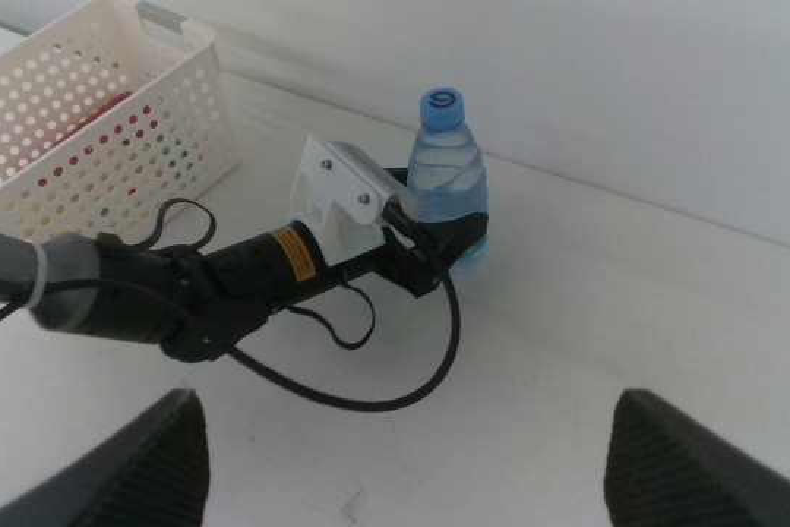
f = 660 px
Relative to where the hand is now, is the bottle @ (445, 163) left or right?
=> right
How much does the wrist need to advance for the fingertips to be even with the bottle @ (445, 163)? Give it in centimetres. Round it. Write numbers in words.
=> thirty-seven centimetres
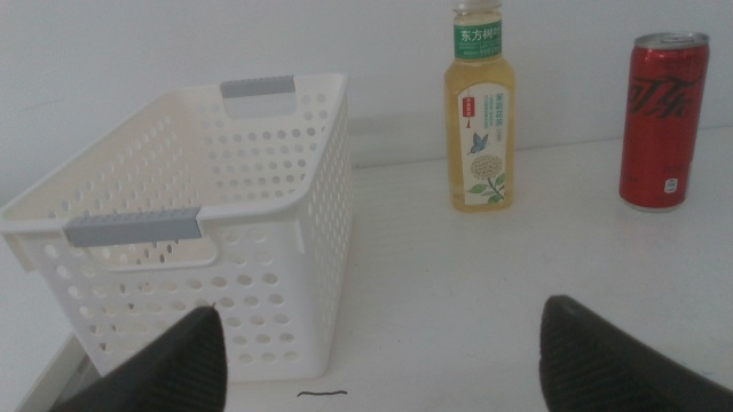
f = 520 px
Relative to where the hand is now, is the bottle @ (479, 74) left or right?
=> right
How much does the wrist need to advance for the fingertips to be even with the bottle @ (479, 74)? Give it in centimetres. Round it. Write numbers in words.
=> thirty-four centimetres
